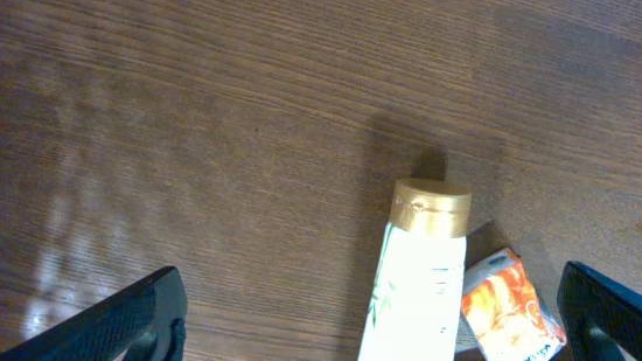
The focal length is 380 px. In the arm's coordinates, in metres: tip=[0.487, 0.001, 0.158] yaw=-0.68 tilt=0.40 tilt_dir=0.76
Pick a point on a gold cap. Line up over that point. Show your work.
Gold cap: at (432, 202)
Where the gripper would land: (359, 185)
Offset right in the image ≈ 0.040 m
Offset up in the image ≈ -0.002 m
Image right, in the arm's axes = (cos(yaw), sin(yaw)) = (cos(-0.68), sin(-0.68)) = (0.778, -0.629)
Image up, in the arm's axes = (-sin(yaw), cos(yaw)) = (0.629, 0.778)
Move = offset right · image right + offset up · image up = 0.040 · (0.778, -0.629) + (-0.002) · (0.629, 0.778) = (0.030, -0.027) m
Target = tip + move = (0.487, 0.001) + (0.030, -0.027) = (0.517, -0.026) m
Distance to move = √(0.030² + (-0.027)²) = 0.040 m
Lined up to begin with (within 0.02 m)? 0.040 ≥ 0.02, so no
